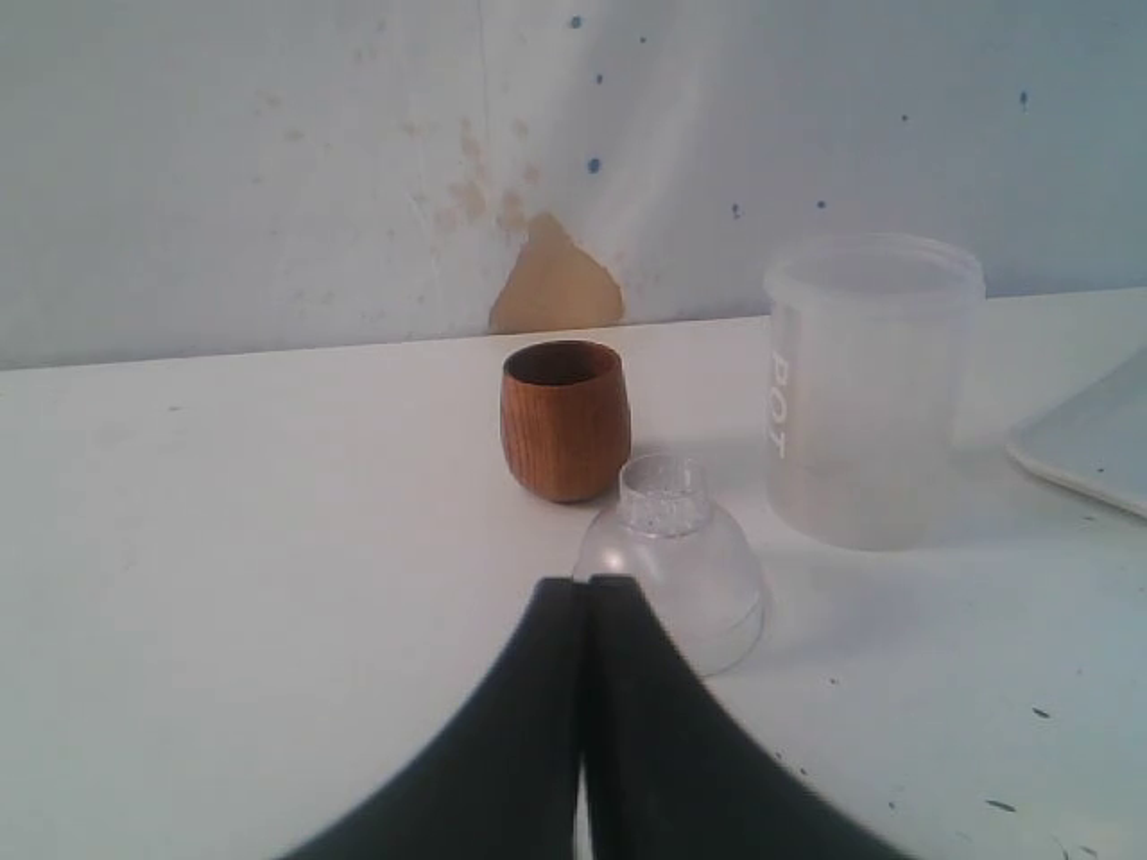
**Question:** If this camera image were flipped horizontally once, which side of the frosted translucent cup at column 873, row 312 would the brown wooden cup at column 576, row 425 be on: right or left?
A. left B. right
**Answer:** B. right

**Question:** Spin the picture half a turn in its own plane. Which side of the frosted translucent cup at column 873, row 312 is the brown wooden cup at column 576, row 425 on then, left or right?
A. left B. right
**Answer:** B. right

